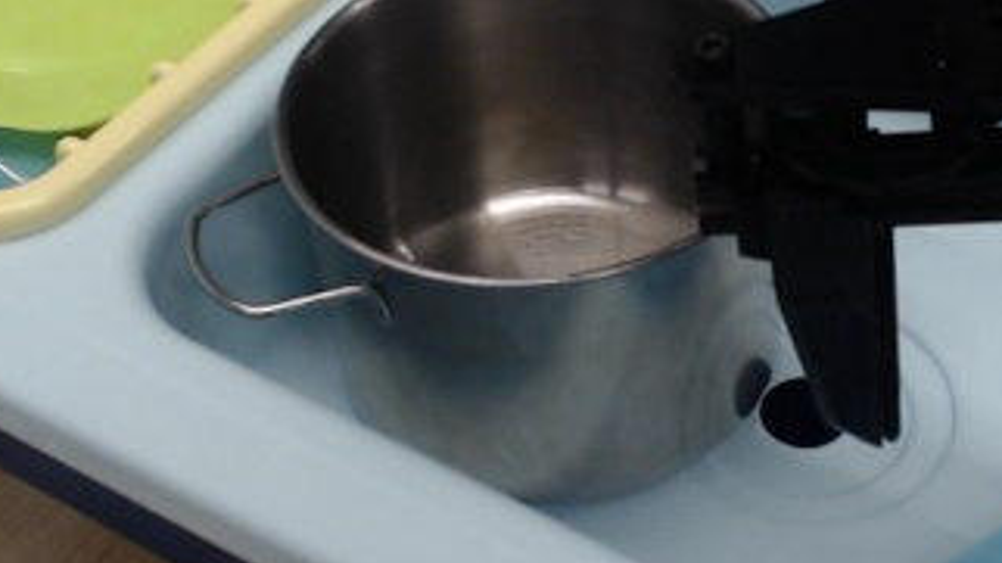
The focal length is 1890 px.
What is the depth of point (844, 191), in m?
0.262
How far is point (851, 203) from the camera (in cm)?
25.9
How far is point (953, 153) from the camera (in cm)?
26.5
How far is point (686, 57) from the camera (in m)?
0.260
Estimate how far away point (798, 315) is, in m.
0.270
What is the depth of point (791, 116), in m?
0.264
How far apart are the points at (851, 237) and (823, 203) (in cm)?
0.7
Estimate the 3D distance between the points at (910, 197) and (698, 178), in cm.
3.0
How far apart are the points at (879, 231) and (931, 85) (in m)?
0.024
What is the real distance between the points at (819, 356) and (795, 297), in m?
0.013
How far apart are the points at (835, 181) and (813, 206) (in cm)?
0.5
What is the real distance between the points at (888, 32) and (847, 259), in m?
0.032
